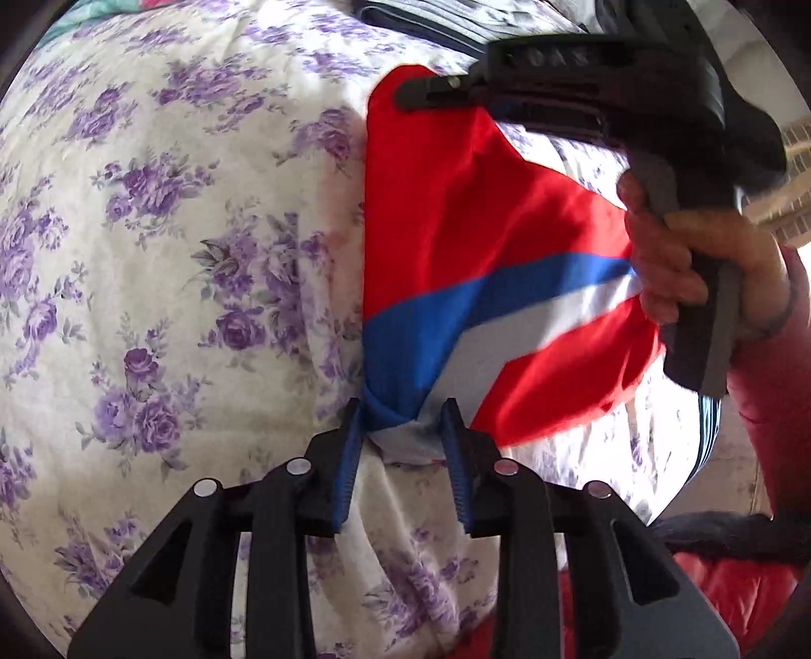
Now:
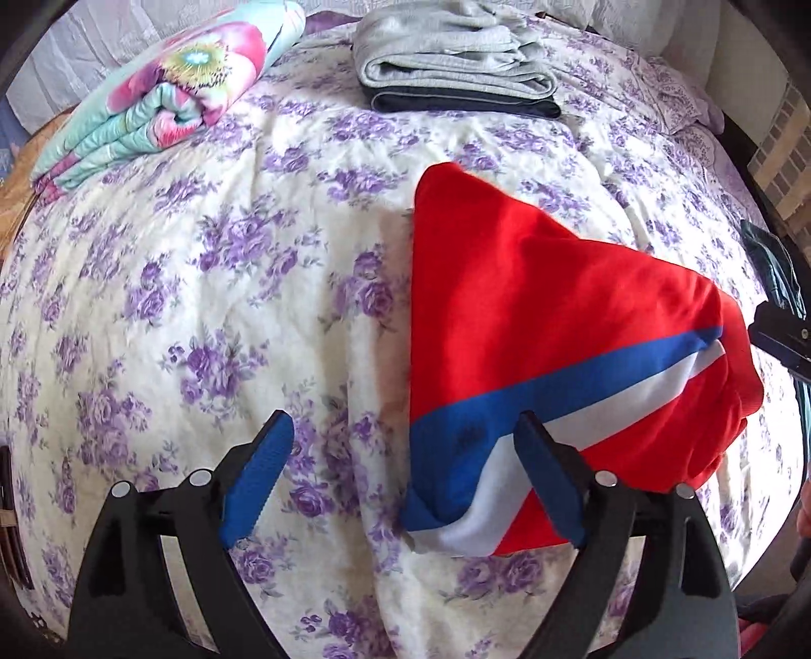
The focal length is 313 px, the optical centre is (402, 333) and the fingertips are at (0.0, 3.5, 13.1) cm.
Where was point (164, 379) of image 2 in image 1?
[93, 196]
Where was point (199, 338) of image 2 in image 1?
[141, 160]
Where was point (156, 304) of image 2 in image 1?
[105, 124]
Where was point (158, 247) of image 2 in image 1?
[123, 77]
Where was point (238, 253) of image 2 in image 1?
[202, 93]
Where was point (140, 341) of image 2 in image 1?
[77, 158]
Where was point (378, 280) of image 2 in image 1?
[341, 131]
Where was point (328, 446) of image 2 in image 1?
[269, 264]
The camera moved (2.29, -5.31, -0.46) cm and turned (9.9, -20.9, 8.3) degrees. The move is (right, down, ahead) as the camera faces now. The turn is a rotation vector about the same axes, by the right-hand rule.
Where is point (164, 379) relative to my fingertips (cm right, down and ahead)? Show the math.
Same point in image 1: (93, 196)
Lens distortion: too large to triangulate
Depth ~ 13.8 cm
Right of the camera ~ -13.5 cm
Down from the camera ~ 2.7 cm
From the fingertips = (right, down, depth) - fingertips = (-13.5, 2.7, 13.8) - (0.0, 3.5, 13.1) = (-13.5, -0.8, 0.7) cm
Is that point where the fingertips would close? no
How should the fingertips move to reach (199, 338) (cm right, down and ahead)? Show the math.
Same point in image 1: (141, 160)
Lens distortion: too large to triangulate
Depth ~ 15.4 cm
Right of the camera ~ -11.8 cm
Down from the camera ~ 0.3 cm
From the fingertips = (right, down, depth) - fingertips = (-11.8, 0.3, 15.4) - (0.0, 3.5, 13.1) = (-11.8, -3.2, 2.3) cm
Is that point where the fingertips would close? no
